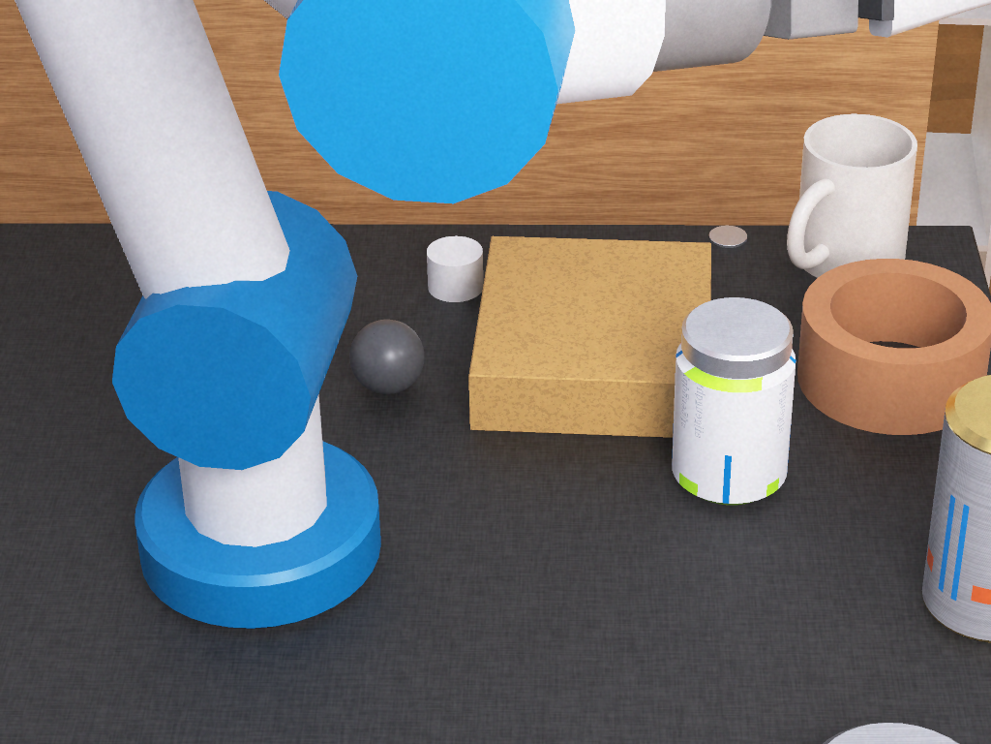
Which is further off, the coin @ (728, 236) or the point at (144, 259)? The coin @ (728, 236).
Work out how far the ball @ (386, 356) is from the camera's viewpoint. ~4.1 ft.
From where this photo was taken, how far away is the jar @ (733, 401)? ~3.7 ft.
I'm trying to figure out if the point at (965, 587) or the box @ (583, 334) is closer to the camera. Which? The point at (965, 587).
For this image, is the camera closer to the point at (274, 32) or not, when compared with the point at (932, 537)? (yes/no) No.
